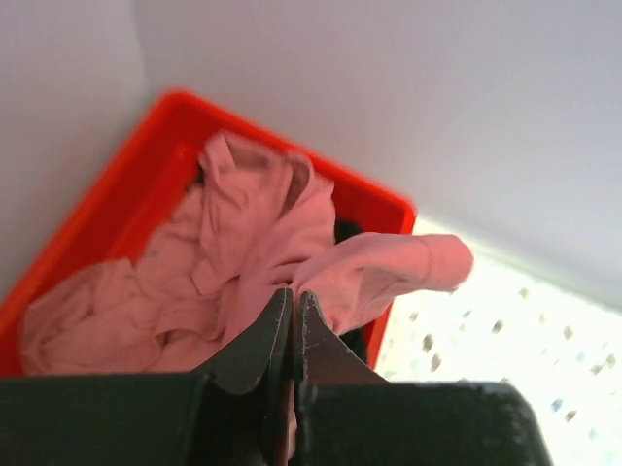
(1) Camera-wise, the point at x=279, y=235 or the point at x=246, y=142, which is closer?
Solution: The point at x=279, y=235
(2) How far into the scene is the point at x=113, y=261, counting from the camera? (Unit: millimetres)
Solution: 373 millimeters
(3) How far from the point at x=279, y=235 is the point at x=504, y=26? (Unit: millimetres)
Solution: 235 millimeters
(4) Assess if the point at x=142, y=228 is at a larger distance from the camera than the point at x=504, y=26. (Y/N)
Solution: Y
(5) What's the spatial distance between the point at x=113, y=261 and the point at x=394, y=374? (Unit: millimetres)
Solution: 319 millimeters
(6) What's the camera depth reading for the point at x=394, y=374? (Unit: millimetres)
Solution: 420 millimeters
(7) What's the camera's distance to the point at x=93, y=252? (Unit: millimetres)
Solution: 355 millimeters
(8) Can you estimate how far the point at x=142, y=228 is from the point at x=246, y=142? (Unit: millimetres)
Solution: 142 millimeters
